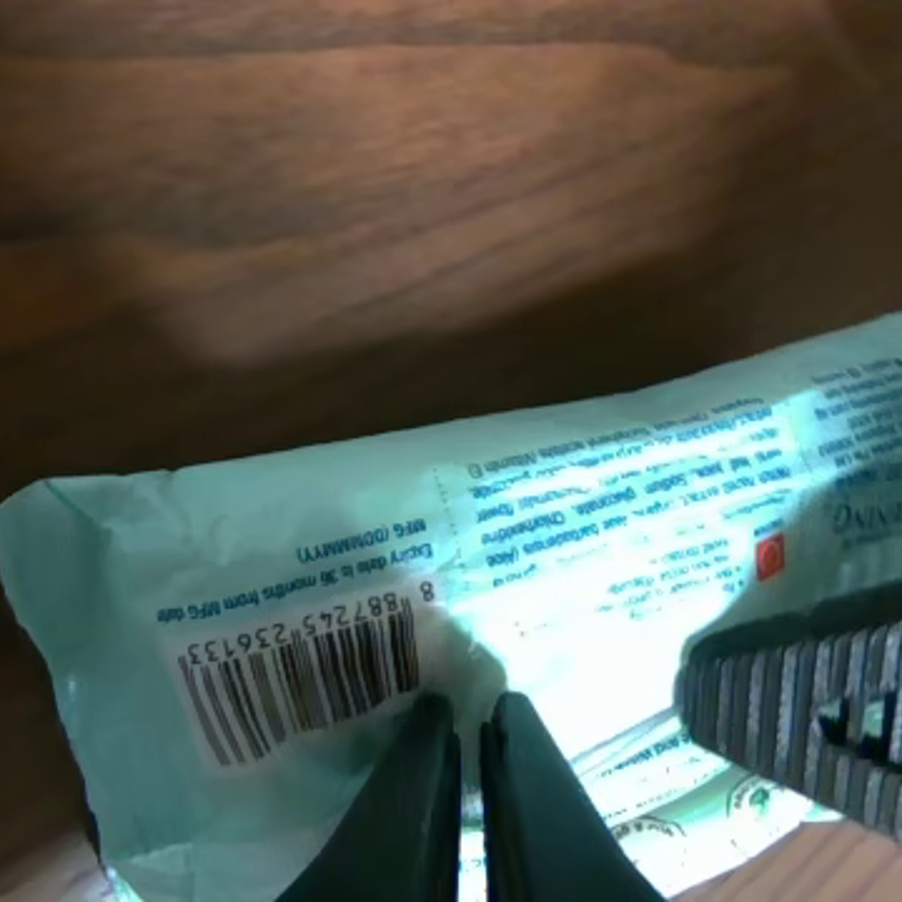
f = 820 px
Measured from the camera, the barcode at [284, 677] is 8.2 cm away.
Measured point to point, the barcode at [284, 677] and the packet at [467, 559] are 2.3 cm apart.
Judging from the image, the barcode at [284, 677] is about 2.3 cm long.
